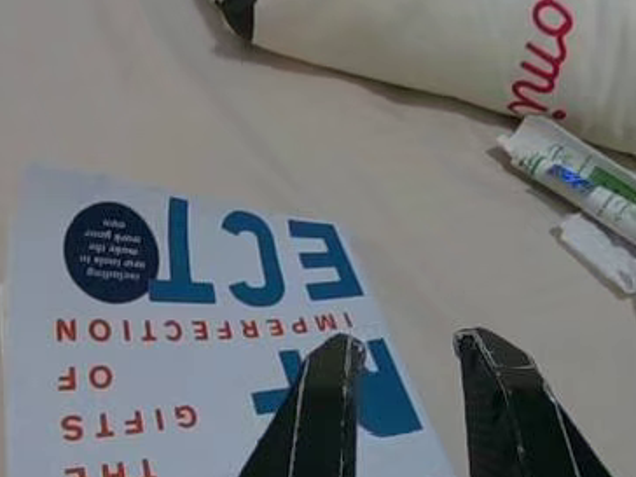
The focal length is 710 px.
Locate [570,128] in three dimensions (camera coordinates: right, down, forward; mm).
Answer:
(139, -61, 385)

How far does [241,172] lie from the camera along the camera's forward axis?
35.6 centimetres

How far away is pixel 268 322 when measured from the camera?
0.27 metres

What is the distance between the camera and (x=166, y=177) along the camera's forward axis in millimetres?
347

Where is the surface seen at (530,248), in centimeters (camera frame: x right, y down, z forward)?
(10.4, 0.5, 34.4)

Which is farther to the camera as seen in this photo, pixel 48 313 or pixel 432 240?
pixel 432 240

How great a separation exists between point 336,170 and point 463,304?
98 millimetres

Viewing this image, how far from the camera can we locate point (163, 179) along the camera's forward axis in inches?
13.66

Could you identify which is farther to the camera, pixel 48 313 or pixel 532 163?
pixel 532 163

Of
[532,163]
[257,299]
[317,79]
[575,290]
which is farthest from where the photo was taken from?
[317,79]

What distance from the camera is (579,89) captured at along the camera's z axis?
0.37 meters

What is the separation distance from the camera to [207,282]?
0.27 metres

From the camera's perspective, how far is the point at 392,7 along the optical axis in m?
0.37

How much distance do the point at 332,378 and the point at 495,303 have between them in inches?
9.38

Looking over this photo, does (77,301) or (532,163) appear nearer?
(77,301)

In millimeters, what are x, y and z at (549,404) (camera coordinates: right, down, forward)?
(28, 20, 84)

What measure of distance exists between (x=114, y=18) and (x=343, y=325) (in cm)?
25.3

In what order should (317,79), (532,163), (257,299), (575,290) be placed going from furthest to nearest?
(317,79), (532,163), (575,290), (257,299)

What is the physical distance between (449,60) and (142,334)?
0.23m

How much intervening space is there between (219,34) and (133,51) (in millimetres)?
52

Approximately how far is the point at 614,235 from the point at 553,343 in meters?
0.08

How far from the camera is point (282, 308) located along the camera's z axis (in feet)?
0.92

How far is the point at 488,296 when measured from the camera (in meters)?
0.32
